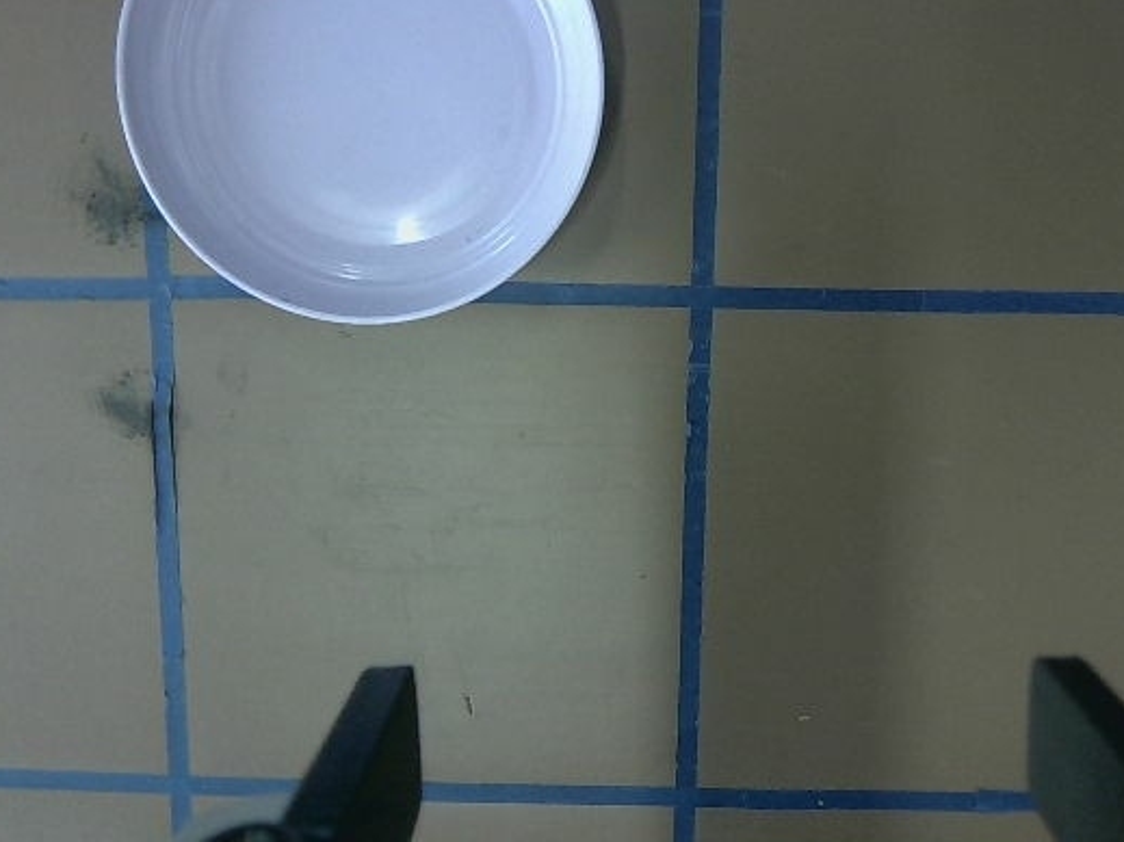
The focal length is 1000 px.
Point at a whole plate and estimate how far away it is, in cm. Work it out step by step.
Location: (360, 61)
Edge pixels: (118, 73), (600, 73)
Size in the image = 600 − 118 = 482 px
Physical size ≈ 19.6 cm
Depth = focal length × physical size ÷ size in the image = 1000 × 19.6 ÷ 482 = 40.7 cm
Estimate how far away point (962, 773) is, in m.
0.469
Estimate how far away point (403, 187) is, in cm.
43.3
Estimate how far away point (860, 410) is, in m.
0.447
